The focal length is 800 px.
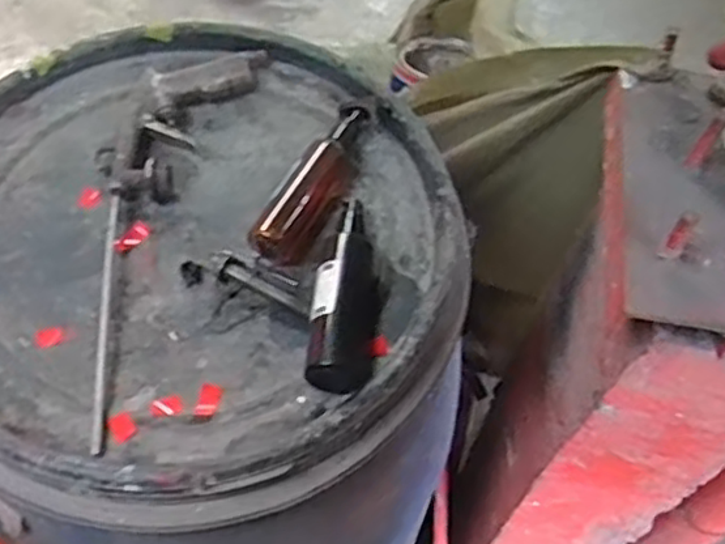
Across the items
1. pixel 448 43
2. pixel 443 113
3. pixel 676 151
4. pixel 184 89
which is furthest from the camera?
pixel 448 43

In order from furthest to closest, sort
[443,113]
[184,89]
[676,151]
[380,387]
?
[443,113] > [184,89] > [676,151] > [380,387]

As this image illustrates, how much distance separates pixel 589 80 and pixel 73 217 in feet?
1.387

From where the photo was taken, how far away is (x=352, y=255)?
1.814ft

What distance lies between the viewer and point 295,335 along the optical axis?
1.833 feet

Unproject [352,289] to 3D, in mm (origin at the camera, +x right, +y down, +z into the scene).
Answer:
(-7, 12, 543)

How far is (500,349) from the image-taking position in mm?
1081

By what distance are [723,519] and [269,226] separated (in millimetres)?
608

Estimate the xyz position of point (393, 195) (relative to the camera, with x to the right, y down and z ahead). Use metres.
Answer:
(0.025, -0.060, 0.627)

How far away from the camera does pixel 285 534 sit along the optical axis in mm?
577

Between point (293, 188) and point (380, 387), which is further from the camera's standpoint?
point (293, 188)

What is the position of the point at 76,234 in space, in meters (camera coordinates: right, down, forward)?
(-0.215, -0.028, 0.599)

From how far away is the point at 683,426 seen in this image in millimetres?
609

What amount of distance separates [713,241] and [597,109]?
0.629 feet

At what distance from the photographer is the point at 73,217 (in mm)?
606

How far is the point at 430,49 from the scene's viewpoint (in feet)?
4.208

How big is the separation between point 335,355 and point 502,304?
20.93 inches

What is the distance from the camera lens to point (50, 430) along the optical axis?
50.9cm

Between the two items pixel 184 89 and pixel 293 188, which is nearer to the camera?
pixel 293 188

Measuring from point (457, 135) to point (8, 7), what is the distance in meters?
1.529

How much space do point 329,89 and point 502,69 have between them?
0.189 meters

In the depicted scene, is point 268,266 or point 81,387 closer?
point 81,387

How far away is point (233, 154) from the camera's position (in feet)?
2.160
